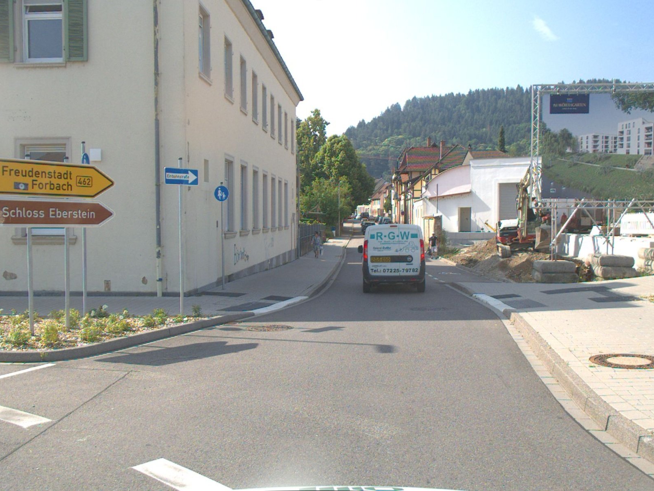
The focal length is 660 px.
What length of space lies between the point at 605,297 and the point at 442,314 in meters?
3.62

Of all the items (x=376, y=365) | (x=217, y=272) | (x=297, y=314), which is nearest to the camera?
(x=376, y=365)

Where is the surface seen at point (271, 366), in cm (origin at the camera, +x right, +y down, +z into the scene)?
(-65, 135, 774)

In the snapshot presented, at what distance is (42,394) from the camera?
650cm

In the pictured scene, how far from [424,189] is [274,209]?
44454 mm

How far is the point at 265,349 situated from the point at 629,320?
5505 mm

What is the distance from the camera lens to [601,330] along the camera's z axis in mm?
9050

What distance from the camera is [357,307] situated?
14.2m

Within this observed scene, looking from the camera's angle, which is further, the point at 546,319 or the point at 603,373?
the point at 546,319

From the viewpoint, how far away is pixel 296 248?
128ft

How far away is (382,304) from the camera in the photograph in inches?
594

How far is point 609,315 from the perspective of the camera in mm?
10708

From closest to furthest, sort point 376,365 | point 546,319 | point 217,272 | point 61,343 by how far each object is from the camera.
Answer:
1. point 376,365
2. point 61,343
3. point 546,319
4. point 217,272

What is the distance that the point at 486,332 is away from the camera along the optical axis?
10115 millimetres

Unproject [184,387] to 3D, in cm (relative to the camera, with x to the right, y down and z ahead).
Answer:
(-146, 138, 675)

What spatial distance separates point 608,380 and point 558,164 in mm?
14621

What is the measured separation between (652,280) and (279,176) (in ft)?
63.2

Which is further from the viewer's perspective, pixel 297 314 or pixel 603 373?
pixel 297 314

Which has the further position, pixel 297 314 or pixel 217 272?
pixel 217 272

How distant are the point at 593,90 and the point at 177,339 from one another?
15573 millimetres

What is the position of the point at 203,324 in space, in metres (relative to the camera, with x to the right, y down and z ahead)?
(-2.15, 1.31, 11.47)

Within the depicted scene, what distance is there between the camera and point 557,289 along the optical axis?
53.2ft

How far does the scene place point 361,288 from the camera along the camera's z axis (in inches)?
779
